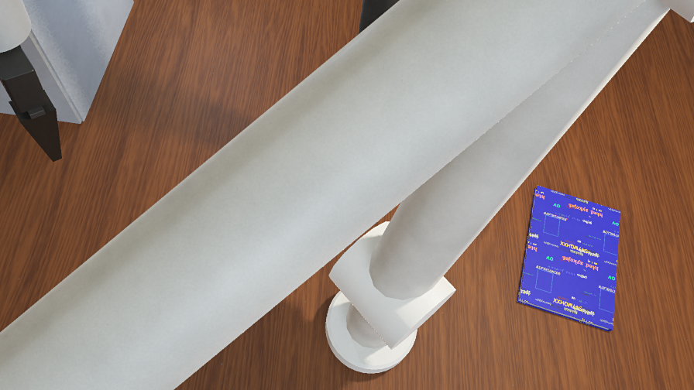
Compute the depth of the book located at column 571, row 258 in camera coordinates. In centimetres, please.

78.7

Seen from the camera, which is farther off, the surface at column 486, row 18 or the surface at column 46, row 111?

surface at column 46, row 111

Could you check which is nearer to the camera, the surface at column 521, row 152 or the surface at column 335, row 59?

surface at column 335, row 59

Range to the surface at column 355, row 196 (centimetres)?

21.1

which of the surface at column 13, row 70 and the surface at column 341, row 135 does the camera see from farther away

surface at column 13, row 70

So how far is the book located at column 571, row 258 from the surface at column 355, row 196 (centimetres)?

66.7

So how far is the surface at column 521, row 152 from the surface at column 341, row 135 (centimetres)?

17.5

